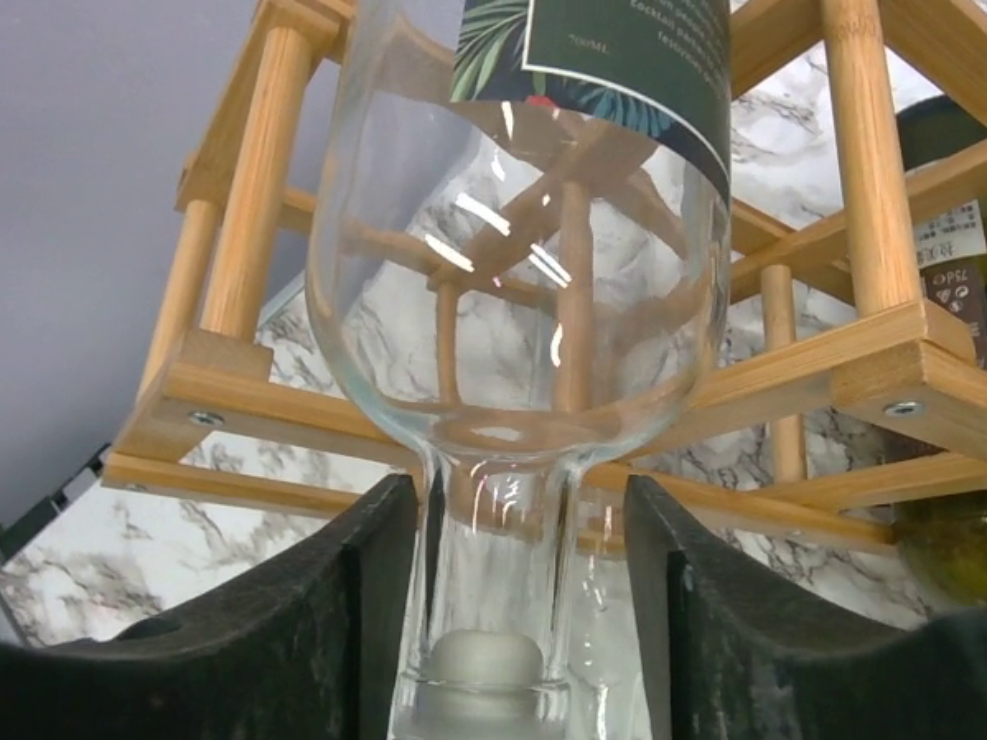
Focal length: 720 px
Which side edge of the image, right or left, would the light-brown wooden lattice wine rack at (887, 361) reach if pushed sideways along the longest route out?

Left

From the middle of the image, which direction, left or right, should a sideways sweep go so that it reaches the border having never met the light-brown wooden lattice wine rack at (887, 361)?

Left

